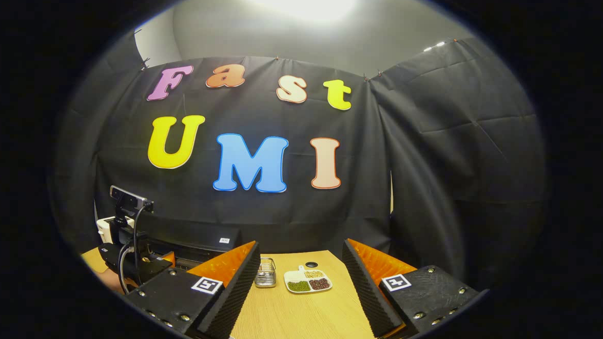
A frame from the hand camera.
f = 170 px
**Question:** Taking 110 inches as the threshold, is the surface at 362,71 beyond it from the camera? Write 1 for yes and 0 for no.
**Answer:** 0

**Question:** What's the distance to the surface at 269,199 from the camera position? Round it. Spell it out.
**Answer:** twenty-nine inches

**Question:** depth check: the surface at 246,80 vs the surface at 428,120, which is farther
**Answer:** the surface at 246,80

**Question:** What's the z-distance of the surface at 180,165 from the camera? Round it. Spell it out.
**Answer:** twenty-five inches

